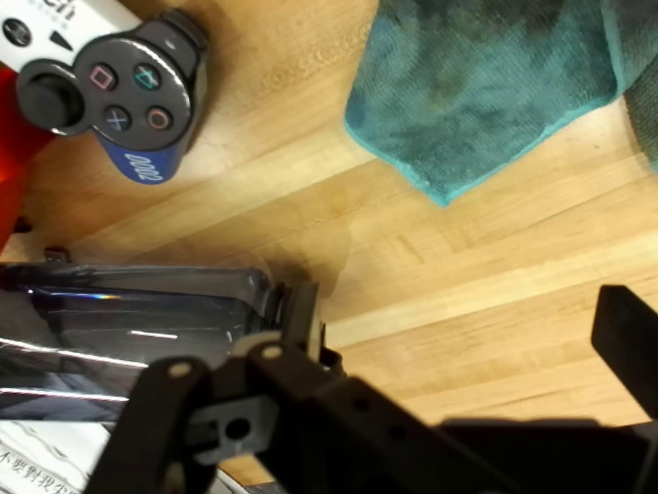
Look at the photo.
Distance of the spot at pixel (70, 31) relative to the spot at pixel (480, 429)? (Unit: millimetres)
~200 millimetres
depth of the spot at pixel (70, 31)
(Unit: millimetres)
~198 millimetres
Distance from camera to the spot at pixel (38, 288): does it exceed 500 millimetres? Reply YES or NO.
NO
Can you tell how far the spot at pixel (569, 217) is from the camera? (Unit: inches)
~10.5 inches
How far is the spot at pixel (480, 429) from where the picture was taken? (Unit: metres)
~0.092 metres
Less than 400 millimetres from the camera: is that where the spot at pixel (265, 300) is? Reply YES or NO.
YES
